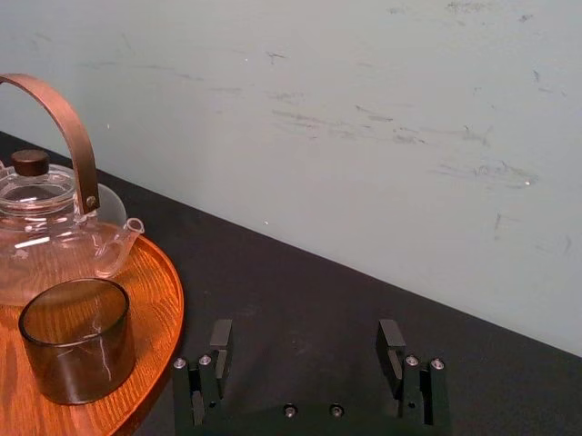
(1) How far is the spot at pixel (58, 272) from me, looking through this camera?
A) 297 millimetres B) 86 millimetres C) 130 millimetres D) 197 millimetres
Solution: A
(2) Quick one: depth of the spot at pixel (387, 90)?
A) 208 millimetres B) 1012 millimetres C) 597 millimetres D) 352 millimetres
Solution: D
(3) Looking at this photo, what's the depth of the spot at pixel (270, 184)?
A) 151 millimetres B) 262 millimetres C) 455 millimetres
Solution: C
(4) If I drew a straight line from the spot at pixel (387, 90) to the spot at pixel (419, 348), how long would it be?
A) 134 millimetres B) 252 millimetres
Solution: B
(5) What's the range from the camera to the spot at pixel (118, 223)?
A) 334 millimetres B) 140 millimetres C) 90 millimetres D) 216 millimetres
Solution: A
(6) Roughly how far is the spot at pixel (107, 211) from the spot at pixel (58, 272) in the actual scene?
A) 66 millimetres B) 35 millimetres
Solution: A
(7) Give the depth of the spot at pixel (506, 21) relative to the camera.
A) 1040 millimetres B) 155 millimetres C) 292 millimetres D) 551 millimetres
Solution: C
